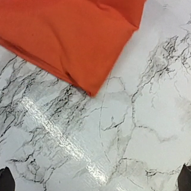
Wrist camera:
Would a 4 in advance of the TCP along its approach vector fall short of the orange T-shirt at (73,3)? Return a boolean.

True

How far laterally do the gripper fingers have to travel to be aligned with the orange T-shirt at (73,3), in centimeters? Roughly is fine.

Left: 3 cm.

